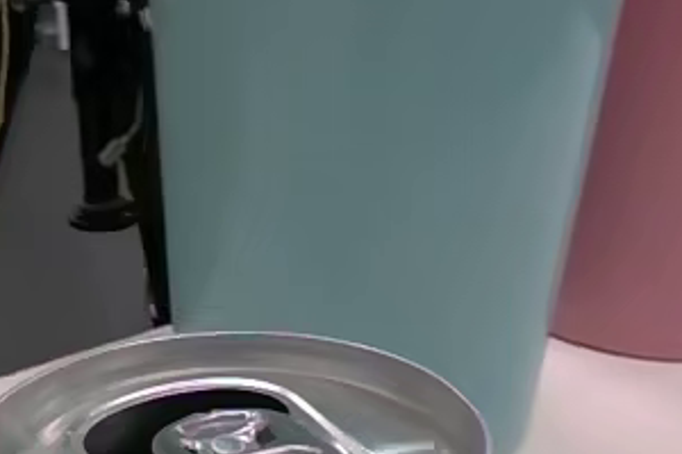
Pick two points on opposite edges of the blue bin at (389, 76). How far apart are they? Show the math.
Real size ≈ 14.0 cm
Edges: (155, 40), (590, 137)
Apparent size = √((590 - 155)² + (137 - 40)²) = 446 px
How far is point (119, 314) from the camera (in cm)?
225.8
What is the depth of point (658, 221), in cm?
37.7
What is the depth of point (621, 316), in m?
0.406
